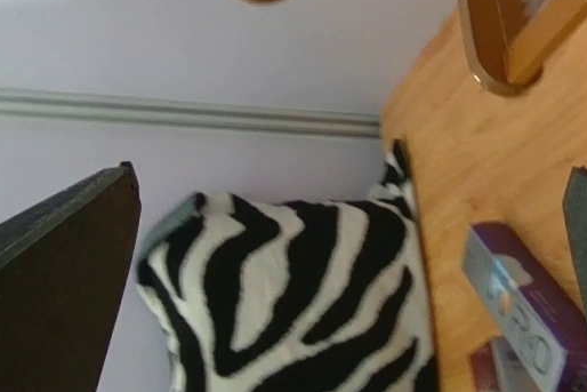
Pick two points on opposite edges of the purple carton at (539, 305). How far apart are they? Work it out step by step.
Actual size ≈ 6.1 cm
Endpoints: (502, 331), (562, 290)
Apparent size = √((562 − 502)² + (331 − 290)²) = 73 px
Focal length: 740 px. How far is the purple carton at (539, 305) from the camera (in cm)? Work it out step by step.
Depth = focal length × actual size / apparent size = 740 × 6.1 / 73 = 61.8 cm
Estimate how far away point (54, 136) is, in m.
1.039
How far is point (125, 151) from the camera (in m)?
1.059
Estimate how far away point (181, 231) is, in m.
0.954
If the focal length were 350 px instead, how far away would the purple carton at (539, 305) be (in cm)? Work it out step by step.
Depth = focal length × actual size / apparent size = 350 × 6.1 / 73 = 29.2 cm
